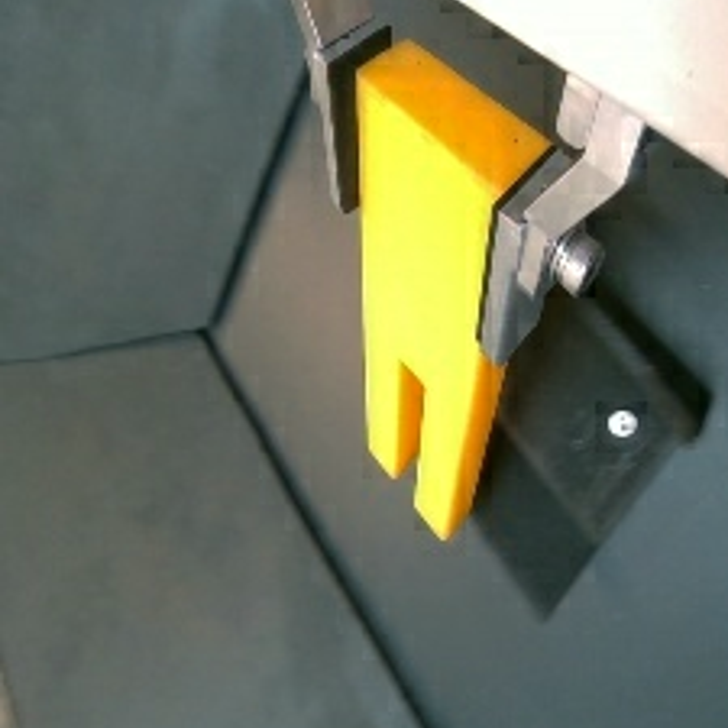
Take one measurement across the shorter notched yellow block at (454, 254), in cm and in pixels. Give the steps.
Real size ≈ 15.6 cm
Opposite edges: (454, 72), (454, 529)
Apparent size = 529 - 72 = 457 px
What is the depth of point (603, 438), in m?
0.248
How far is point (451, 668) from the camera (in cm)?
31.2
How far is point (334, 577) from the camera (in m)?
0.354
